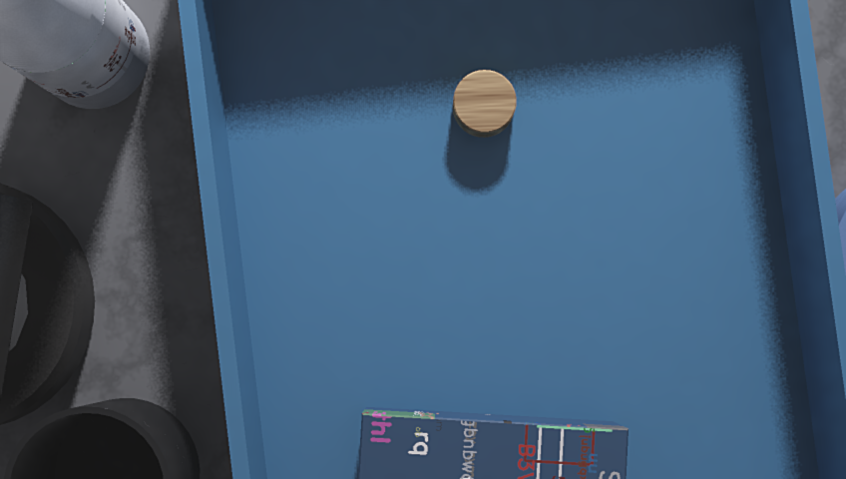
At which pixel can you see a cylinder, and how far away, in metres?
(484, 103), 0.788 metres

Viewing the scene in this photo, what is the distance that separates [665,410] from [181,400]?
25.2 centimetres

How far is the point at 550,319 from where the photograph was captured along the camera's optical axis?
0.802 m

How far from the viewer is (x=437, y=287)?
803mm

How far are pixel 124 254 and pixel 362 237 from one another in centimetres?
12.5

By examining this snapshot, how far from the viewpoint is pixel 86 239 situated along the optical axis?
2.650 feet

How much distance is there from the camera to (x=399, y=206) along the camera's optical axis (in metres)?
0.806

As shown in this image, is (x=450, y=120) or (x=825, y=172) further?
(x=450, y=120)

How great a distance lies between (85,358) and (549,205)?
0.838ft

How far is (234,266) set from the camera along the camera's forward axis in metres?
0.769

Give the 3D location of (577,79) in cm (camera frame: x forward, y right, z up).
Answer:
(81.0, 8.1, 8.4)

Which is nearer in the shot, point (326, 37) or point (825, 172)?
point (825, 172)

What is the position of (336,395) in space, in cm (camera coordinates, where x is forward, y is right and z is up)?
(80.0, -4.5, -8.1)

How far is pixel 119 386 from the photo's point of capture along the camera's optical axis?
0.803m

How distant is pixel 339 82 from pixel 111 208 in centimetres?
13.7

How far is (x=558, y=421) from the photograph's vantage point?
2.506ft

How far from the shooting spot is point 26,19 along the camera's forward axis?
2.111ft
